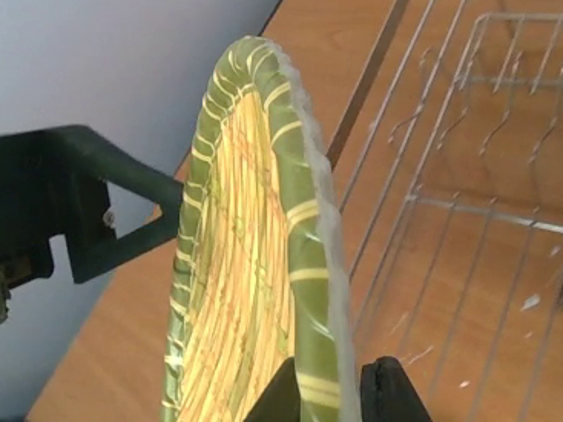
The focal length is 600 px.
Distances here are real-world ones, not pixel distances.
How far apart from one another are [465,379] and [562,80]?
235mm

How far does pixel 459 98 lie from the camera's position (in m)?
0.492

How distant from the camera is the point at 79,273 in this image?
0.874ft

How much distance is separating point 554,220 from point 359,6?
0.328 metres

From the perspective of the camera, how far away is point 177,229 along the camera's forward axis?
0.225 metres

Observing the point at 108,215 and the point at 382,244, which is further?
the point at 382,244

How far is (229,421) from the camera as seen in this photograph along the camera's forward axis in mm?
174

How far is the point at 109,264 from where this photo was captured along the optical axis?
0.827 feet

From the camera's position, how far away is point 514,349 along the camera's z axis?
1.263 ft

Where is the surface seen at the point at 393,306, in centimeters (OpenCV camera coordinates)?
(8.5, 7.2, 45.3)

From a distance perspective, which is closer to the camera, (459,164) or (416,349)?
(416,349)

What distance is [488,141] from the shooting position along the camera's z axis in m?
0.458

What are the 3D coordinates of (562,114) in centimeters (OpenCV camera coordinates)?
(21.0, -7.2, 42.8)

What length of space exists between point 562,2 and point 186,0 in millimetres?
433

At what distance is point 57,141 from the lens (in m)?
0.252

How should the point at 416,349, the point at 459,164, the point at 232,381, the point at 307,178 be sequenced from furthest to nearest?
the point at 459,164, the point at 416,349, the point at 232,381, the point at 307,178

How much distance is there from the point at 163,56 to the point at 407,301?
0.438 metres

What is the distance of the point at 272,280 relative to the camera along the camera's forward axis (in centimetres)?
14.1

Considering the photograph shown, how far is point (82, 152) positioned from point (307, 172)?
182mm

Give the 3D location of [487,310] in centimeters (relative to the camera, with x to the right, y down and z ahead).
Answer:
(14.2, 6.9, 40.7)

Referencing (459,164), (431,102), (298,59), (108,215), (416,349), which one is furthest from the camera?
(298,59)

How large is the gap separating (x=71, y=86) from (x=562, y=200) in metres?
0.512

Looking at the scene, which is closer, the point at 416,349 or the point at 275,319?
the point at 275,319
